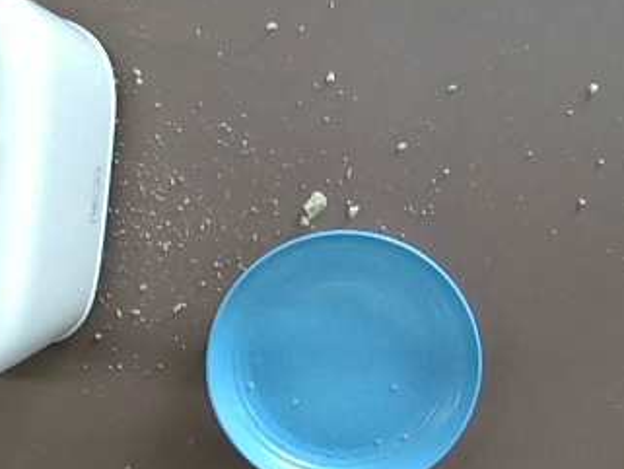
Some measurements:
<question>Any idea how far the surface at x=8, y=253 is from the surface at x=43, y=252? Answer in a sentence.</question>
<answer>A straight line from the surface at x=8, y=253 to the surface at x=43, y=252 would be 1.2 in long.</answer>
<question>How far away from the viewer does the surface at x=234, y=181 sit? Answer in a sentence.</question>
<answer>The camera sees the surface at x=234, y=181 at a depth of 21.7 in.</answer>
<question>Of the surface at x=43, y=252 and the surface at x=131, y=357, which lies nearer to the camera? Answer in a sentence.</question>
<answer>The surface at x=43, y=252 and the surface at x=131, y=357 differ in depth, and the closer of them is the surface at x=43, y=252.</answer>
<question>Depth reading at the surface at x=580, y=273? Answer in a sentence.</question>
<answer>The range from the camera to the surface at x=580, y=273 is 21.9 in.</answer>
<question>Between the surface at x=593, y=100 and the surface at x=8, y=253, which is at greater depth? Answer in a sentence.</question>
<answer>As for the surface at x=593, y=100 and the surface at x=8, y=253, the farther away is the surface at x=593, y=100.</answer>
<question>Compute the depth of the surface at x=296, y=26 in camera coordinates. Answer in a sentence.</question>
<answer>In camera coordinates, the surface at x=296, y=26 has a depth of 21.3 in.</answer>
